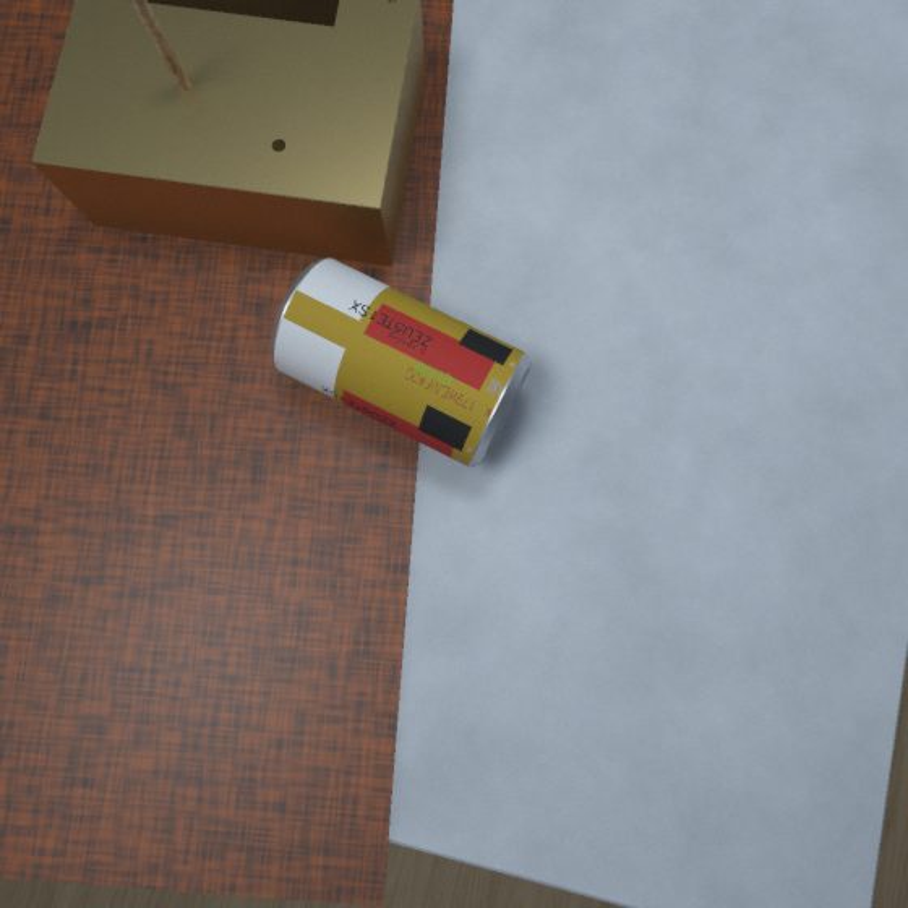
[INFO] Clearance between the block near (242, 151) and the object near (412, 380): 17 mm
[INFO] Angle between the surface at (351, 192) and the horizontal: 0°
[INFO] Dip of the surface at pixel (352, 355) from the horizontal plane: 27°
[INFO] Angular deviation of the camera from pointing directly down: 10°
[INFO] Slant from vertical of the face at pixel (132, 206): 0°
